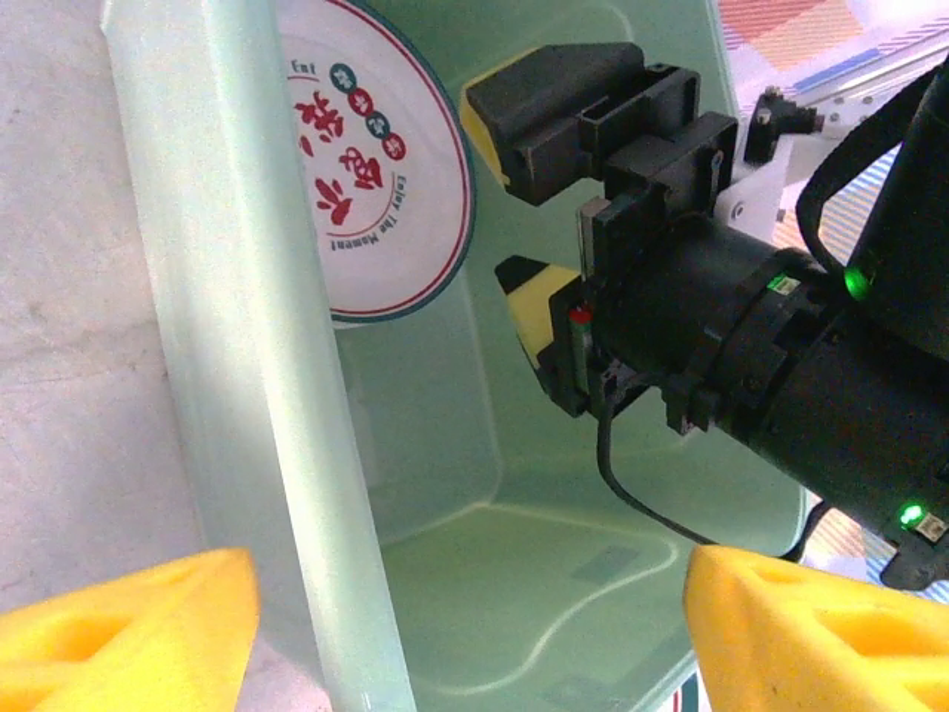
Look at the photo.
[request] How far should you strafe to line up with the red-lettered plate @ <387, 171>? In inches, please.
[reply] Left: 1.7 inches.
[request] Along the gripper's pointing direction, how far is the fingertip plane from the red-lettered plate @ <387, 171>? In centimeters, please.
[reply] 27.4 centimeters.
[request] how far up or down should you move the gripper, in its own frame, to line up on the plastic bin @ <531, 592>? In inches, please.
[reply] Down: 5.2 inches.
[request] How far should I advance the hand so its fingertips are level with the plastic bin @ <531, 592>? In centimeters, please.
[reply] 11.6 centimeters.
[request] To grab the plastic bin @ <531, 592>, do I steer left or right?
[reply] Right.
